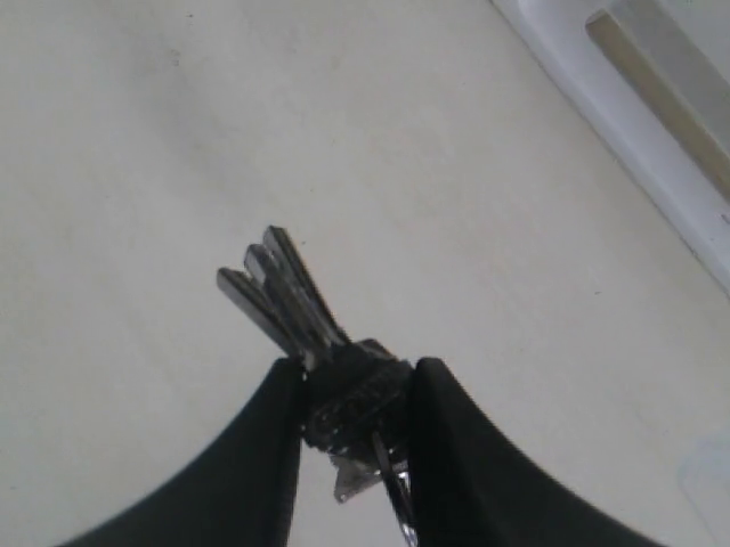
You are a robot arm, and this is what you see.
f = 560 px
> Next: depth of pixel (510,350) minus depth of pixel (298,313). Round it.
~12 cm
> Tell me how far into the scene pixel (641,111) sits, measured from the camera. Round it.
~27 cm
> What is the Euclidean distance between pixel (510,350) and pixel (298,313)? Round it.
~15 cm
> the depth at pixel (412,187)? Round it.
~26 cm
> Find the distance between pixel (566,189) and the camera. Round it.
~27 cm
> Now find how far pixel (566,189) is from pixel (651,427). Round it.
~11 cm
